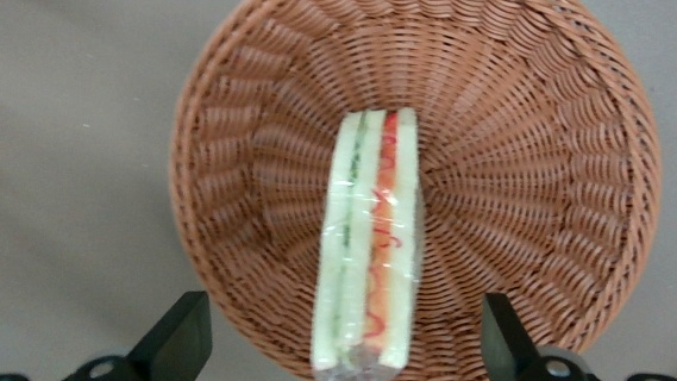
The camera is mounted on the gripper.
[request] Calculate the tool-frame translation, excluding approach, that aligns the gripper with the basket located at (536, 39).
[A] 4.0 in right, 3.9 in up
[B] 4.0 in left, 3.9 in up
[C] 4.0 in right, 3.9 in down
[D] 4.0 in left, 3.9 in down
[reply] A
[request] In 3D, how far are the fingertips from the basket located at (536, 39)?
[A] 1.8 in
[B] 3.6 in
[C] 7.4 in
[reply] C
